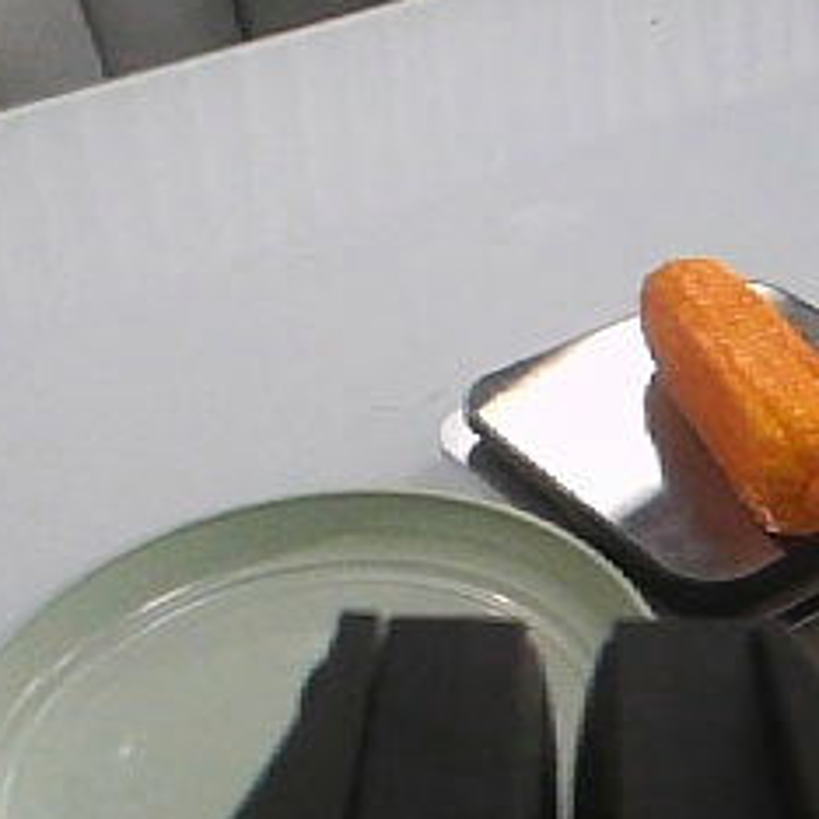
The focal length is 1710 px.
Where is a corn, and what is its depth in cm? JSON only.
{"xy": [750, 379], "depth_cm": 50.9}
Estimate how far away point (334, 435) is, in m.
0.63
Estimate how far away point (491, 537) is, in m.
0.53
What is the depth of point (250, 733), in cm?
48.4
